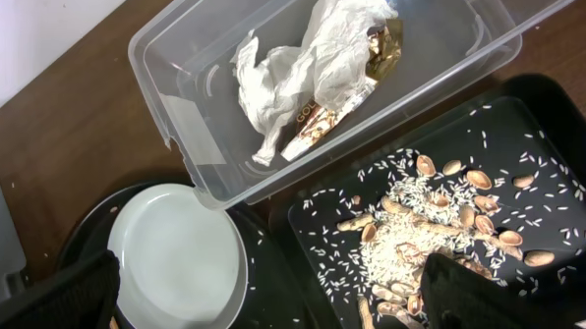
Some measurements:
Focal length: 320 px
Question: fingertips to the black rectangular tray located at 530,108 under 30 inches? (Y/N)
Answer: Y

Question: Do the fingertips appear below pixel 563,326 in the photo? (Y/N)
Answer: N

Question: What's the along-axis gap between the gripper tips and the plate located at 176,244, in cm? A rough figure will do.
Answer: 23

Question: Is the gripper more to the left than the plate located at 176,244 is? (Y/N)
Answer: N

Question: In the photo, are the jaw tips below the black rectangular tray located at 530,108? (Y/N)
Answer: Y

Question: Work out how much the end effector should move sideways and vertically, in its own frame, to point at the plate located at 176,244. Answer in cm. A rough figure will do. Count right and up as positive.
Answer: (-11, -19)

